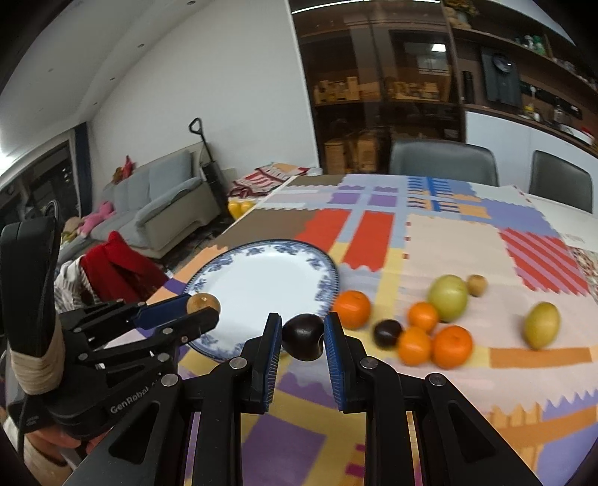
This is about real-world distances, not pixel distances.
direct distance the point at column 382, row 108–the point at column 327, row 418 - 132.3 centimetres.
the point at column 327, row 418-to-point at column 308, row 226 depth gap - 26.9 centimetres.
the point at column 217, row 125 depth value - 168.5 centimetres.
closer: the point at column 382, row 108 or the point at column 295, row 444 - The point at column 295, row 444.
